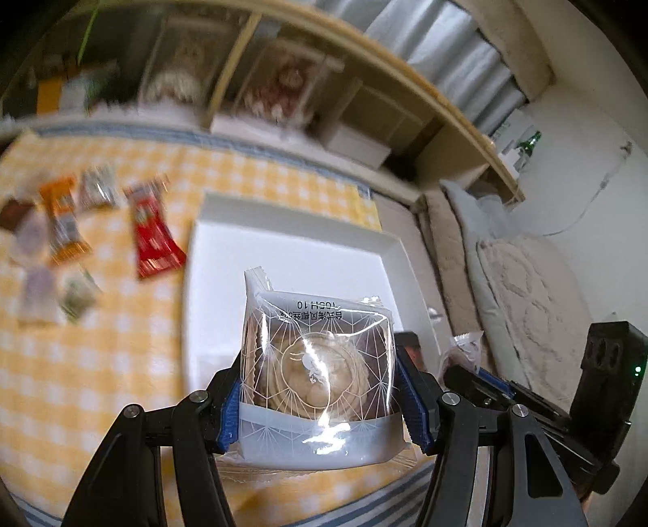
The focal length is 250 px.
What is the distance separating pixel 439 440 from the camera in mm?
62

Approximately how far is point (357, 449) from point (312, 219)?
0.296 m

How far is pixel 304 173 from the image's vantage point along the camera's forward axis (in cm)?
43.2

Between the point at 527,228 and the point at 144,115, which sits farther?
the point at 527,228

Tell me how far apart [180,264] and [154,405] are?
150 millimetres

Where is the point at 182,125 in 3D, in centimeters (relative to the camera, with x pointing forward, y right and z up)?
(35.2, -25.6, 28.2)

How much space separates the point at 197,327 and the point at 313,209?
0.261 meters

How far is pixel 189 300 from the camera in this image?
0.755 ft

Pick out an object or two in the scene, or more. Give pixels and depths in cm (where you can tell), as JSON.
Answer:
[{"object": "clear-wrapped round pastry", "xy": [320, 357]}, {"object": "white tray", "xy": [291, 243], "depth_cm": 35.0}, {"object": "red packet", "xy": [154, 235], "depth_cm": 24.1}]

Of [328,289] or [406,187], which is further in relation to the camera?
[406,187]

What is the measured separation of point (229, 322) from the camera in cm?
25.7

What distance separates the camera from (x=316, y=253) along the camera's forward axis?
36.7 cm

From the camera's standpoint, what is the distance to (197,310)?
0.245 meters

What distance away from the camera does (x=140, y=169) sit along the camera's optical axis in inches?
10.48

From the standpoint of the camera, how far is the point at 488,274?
1.593 ft

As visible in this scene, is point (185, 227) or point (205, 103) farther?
point (205, 103)

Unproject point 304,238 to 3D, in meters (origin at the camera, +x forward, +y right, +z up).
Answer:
(0.360, -0.027, 0.060)

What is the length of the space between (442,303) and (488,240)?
0.197 m
